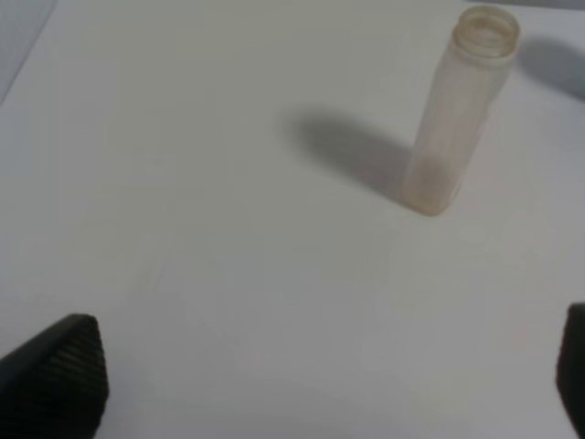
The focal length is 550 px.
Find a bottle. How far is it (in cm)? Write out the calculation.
Location: (472, 72)
Edge pixels: (428, 97), (485, 121)
Size in pixels = √((485 − 428)² + (121 − 97)²) = 62 px
Real size ≈ 3.8 cm
Distance from the camera = focal length × real size / size in pixels = 550 × 3.8 / 62 = 33.7 cm
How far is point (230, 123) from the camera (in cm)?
47.3
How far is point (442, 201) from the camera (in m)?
0.411
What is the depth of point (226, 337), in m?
0.357
